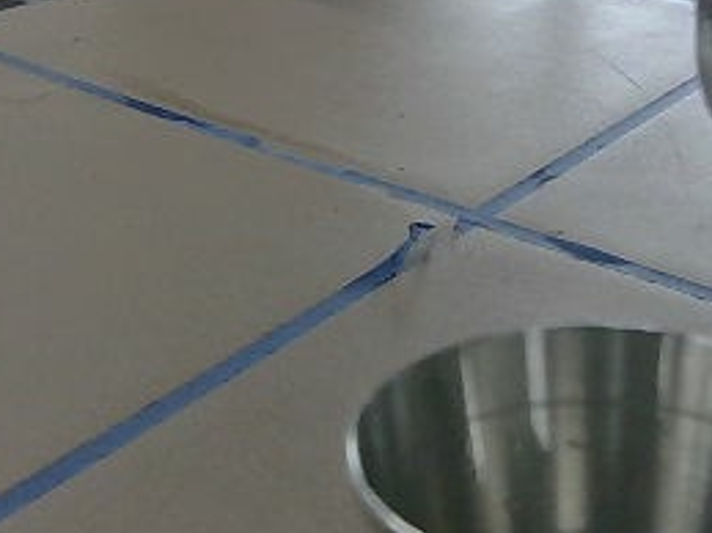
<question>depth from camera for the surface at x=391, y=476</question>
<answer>13.4cm</answer>
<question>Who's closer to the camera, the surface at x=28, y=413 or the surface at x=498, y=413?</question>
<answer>the surface at x=498, y=413</answer>
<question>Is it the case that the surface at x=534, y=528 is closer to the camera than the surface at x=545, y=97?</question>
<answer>yes</answer>
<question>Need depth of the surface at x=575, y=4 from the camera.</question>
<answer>87.7cm</answer>
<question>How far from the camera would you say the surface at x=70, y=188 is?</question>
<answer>59.3cm</answer>
